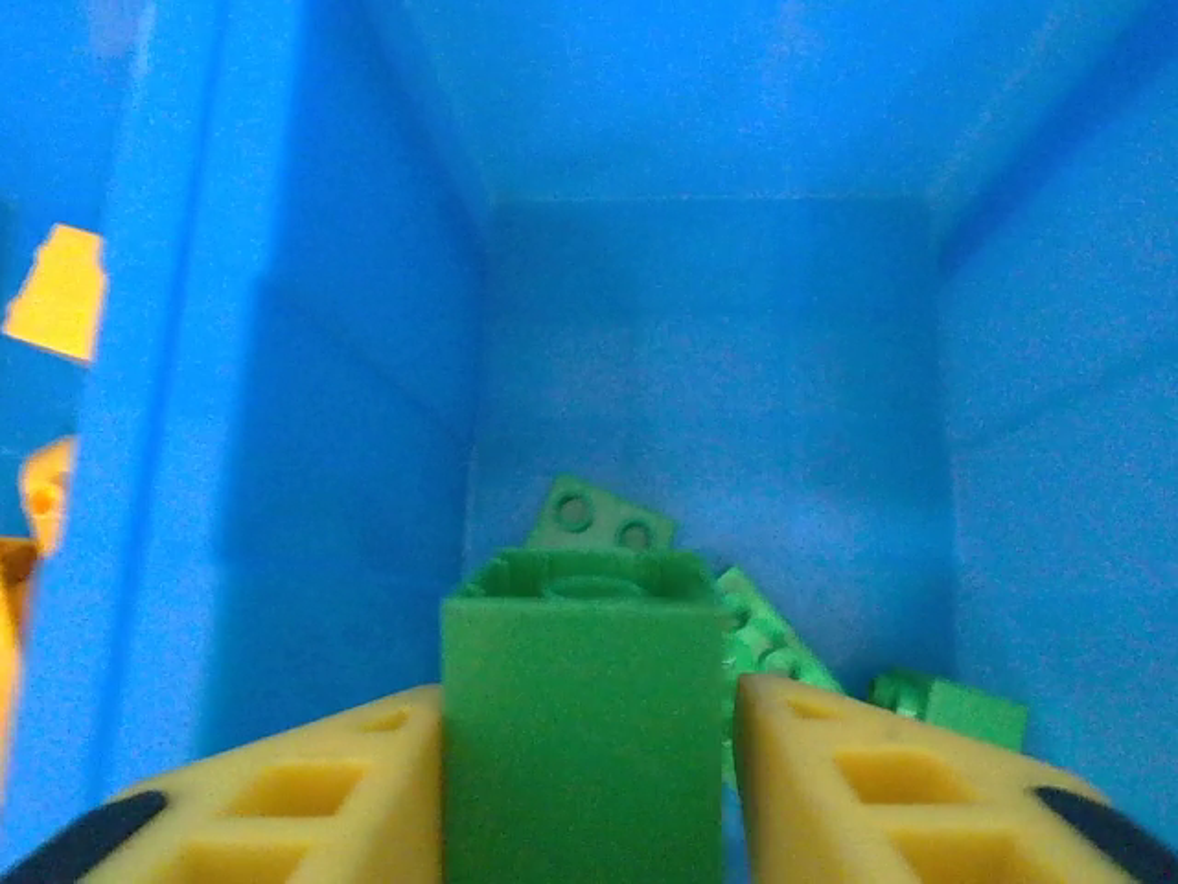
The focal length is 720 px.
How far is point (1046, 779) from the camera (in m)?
0.064
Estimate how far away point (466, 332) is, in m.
0.187
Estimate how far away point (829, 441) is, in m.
0.190
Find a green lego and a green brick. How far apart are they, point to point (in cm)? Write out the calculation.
Green lego: pixel (582, 682), depth ≈ 7.7 cm
Green brick: pixel (582, 516), depth ≈ 17.5 cm
Offset in the image plane ≈ 0.8 cm
Depth offset = 17.5 - 7.7 = 9.8 cm
Straight-line distance = √(offset in the image plane² + depth offset²) = √(0.8² + 9.8²) = 9.8 cm
